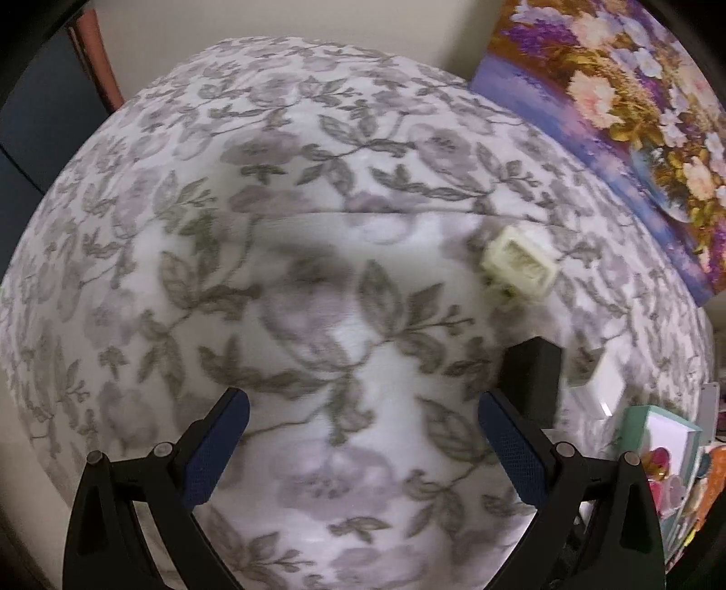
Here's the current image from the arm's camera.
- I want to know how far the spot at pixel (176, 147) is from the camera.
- 0.199 m
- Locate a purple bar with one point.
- Not in this picture
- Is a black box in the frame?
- Yes
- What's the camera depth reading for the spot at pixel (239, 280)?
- 0.167 m
